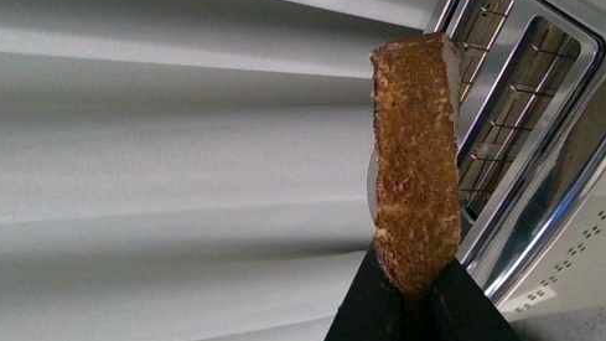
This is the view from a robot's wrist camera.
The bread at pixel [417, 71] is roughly 1.3 cm across.
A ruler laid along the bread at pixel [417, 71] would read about 4.6 cm.
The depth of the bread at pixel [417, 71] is 8.8 cm.
